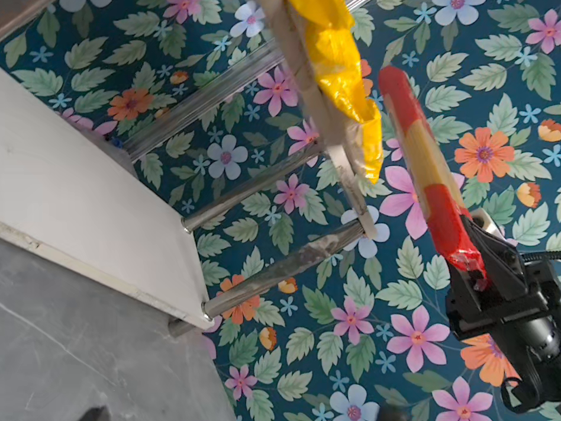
sensor-to-point at <9, 198> distance: 34 cm
lens-to-point at <153, 252> distance: 55 cm
distance from camera to the point at <3, 116>: 38 cm
the point at <535, 5> camera depth: 71 cm
the point at <402, 172> depth (from camera): 74 cm
the point at <9, 198> distance from the point at <31, 330>: 13 cm
camera depth of the point at <31, 330>: 38 cm
estimated 3D distance, the point at <3, 116> to the point at <333, 276>: 56 cm
